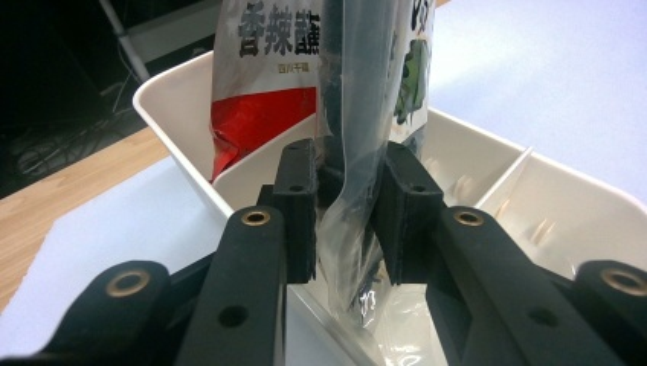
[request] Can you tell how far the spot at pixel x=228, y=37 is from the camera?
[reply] 15.1 centimetres or so.
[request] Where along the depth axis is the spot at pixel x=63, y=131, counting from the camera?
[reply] That's 152.9 centimetres.
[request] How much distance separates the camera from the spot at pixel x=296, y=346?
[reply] It's about 16.7 centimetres away.
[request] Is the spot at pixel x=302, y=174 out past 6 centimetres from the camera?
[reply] Yes
